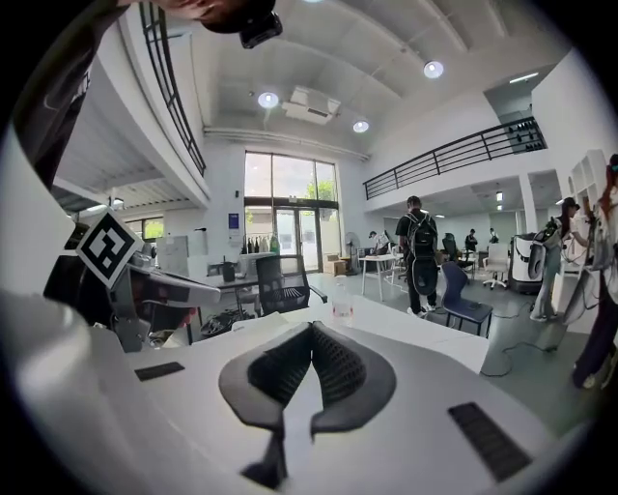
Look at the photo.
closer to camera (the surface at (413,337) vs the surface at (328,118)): surface at (413,337)
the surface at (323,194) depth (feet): 20.1
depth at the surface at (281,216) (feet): 18.1
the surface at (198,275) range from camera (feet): 12.7
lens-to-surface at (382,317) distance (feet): 2.0
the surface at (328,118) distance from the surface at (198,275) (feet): 23.0
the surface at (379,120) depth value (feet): 16.0
